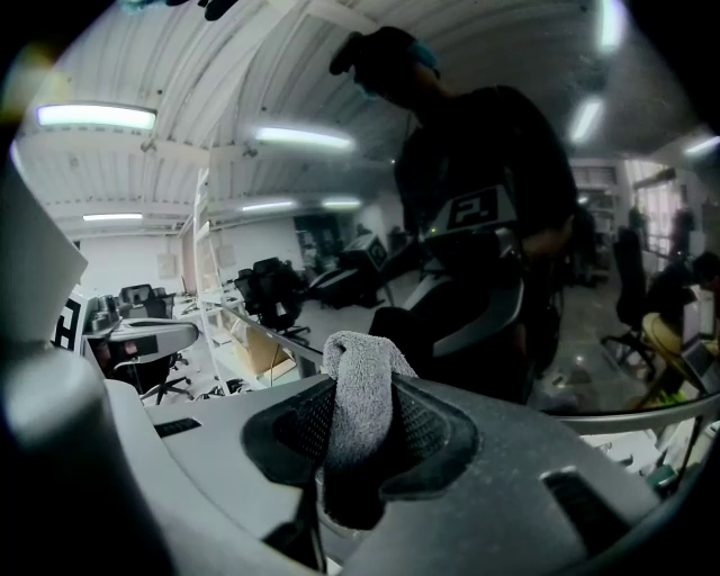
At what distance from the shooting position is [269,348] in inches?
31.97

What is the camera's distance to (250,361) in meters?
0.75

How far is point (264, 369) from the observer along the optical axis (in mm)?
784

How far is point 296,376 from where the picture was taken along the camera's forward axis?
0.80 meters

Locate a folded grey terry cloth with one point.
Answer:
[358, 372]

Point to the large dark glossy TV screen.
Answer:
[484, 226]
